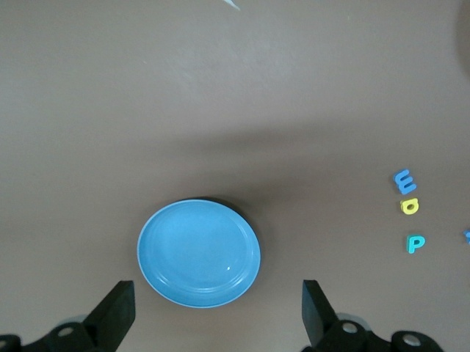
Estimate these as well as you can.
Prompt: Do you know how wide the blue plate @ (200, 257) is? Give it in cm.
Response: The blue plate @ (200, 257) has a width of 19.7 centimetres.

